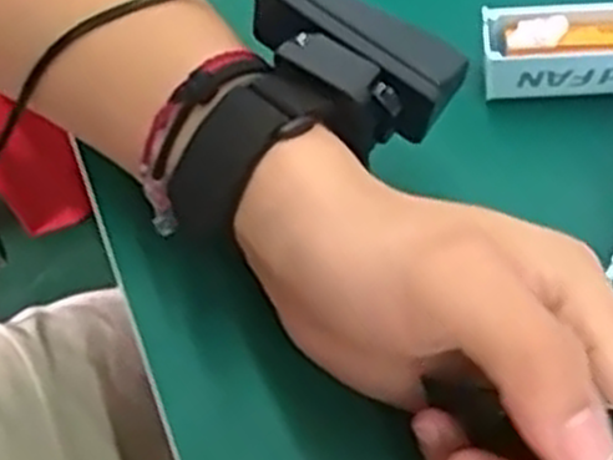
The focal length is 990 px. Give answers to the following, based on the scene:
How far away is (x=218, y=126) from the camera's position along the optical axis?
0.973 feet

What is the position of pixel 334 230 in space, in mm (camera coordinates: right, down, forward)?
(8, 0, 262)

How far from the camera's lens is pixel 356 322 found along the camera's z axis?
258 millimetres

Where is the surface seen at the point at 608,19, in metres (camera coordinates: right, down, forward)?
(0.114, -0.080, 0.359)

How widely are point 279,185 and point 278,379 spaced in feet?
0.262

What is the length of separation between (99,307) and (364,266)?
36.1 cm

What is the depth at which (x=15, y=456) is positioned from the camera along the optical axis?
1.669 ft

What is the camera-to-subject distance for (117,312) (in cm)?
58.3

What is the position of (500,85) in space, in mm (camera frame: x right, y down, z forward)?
(75, -56, 375)

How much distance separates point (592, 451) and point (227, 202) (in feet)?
0.430

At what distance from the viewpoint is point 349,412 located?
12.82 inches

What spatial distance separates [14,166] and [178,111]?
899mm

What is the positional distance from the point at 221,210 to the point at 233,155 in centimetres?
1.8

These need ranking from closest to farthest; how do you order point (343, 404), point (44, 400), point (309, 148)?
point (309, 148) → point (343, 404) → point (44, 400)

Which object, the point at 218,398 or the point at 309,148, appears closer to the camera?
the point at 309,148

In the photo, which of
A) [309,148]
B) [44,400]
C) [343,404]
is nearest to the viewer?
[309,148]

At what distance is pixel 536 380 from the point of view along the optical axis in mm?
227

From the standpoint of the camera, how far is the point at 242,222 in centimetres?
29.6

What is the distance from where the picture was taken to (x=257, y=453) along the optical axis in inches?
12.75

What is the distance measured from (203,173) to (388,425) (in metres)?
0.099

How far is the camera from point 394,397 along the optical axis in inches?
12.19

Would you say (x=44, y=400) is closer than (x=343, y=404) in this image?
No
